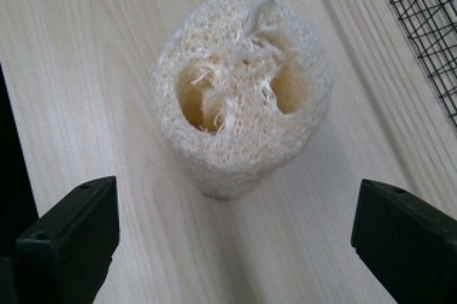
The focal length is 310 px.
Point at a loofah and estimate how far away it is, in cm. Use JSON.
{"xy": [241, 78], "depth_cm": 10.4}
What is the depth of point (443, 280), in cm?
6.5
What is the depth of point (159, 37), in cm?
19.6
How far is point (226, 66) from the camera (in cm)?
10.4
